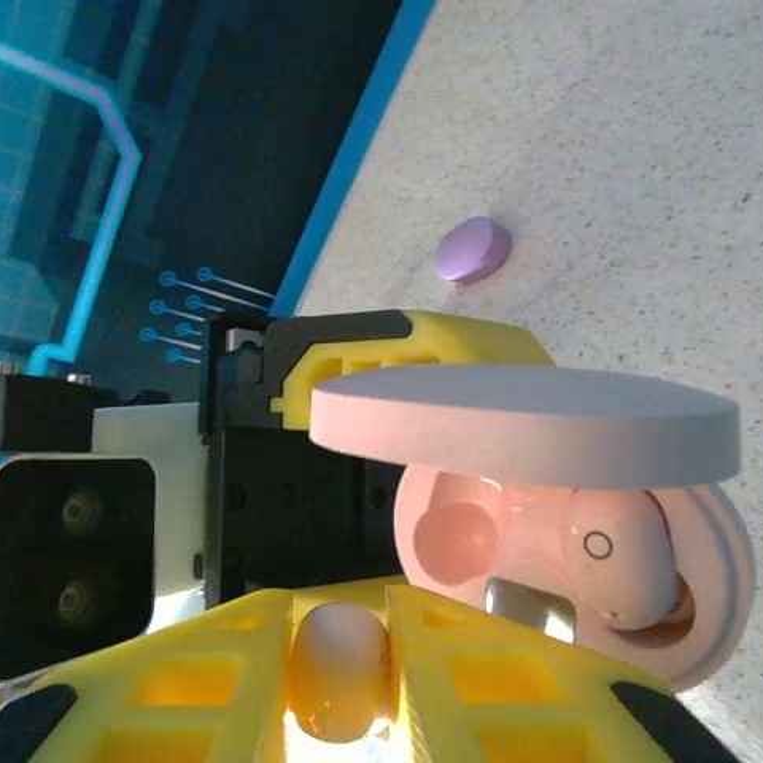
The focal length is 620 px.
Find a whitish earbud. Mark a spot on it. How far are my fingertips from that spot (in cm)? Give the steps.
Where the fingertips would meet: pixel (339, 619), depth ≈ 9.3 cm
Whitish earbud: pixel (619, 552), depth ≈ 8.6 cm
Forward = object depth - fingertip depth = 8.6 - 9.3 = -0.7 cm
Right of the fingertips ≈ 3.9 cm
Down from the fingertips ≈ -1.2 cm
Straight-line distance = √(forward² + right² + down²) = √((-0.7)² + 3.9² + (-1.2)²) = 4.1 cm
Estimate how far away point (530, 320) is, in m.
0.43
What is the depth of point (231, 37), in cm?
63.1
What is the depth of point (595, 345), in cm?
38.7
